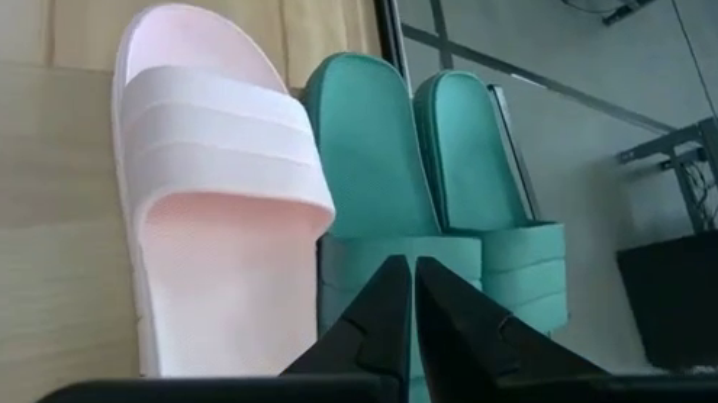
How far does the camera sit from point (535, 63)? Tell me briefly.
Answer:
That's 8.5 ft.
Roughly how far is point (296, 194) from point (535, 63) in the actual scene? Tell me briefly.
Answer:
Around 8.8 ft, point to point.
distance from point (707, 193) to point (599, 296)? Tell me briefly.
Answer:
Just about 3.2 ft.
